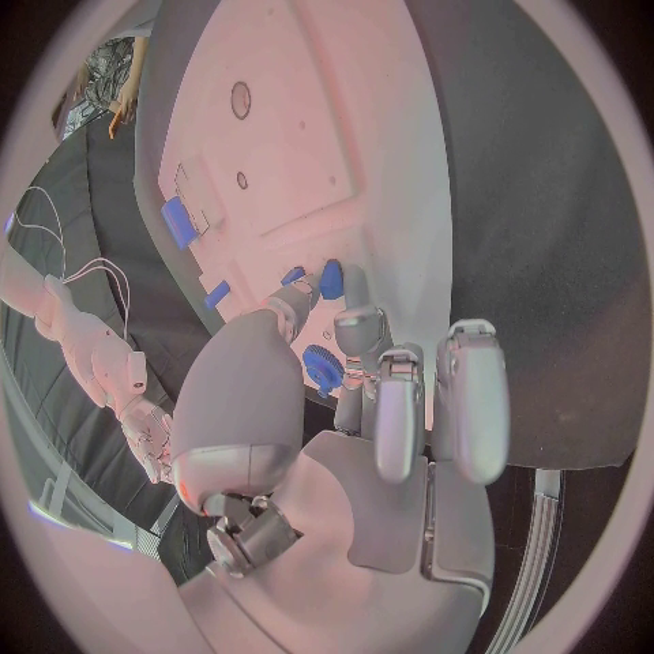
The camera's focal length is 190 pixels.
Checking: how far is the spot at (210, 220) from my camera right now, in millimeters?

Estimated at 161 millimeters.

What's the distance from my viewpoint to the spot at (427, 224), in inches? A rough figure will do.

Estimated at 3 inches.

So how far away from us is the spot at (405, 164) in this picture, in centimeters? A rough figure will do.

Its depth is about 7 centimeters.

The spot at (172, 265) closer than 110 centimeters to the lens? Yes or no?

yes

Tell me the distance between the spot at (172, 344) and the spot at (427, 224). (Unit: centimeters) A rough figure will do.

Straight line: 131 centimeters.

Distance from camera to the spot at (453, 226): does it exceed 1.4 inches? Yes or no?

yes

